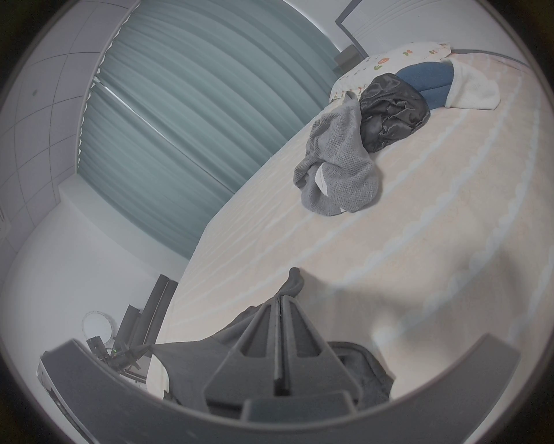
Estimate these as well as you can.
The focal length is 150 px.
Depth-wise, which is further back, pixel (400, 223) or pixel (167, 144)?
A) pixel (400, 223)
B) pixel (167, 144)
B) pixel (167, 144)
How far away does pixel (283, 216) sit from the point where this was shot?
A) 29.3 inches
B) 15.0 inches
B) 15.0 inches
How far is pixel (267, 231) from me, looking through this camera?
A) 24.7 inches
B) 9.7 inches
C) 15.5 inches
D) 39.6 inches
C) 15.5 inches
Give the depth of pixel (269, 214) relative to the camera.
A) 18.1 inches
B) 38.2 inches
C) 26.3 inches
A) 18.1 inches
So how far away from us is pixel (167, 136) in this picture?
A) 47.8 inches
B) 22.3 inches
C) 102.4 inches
A) 47.8 inches
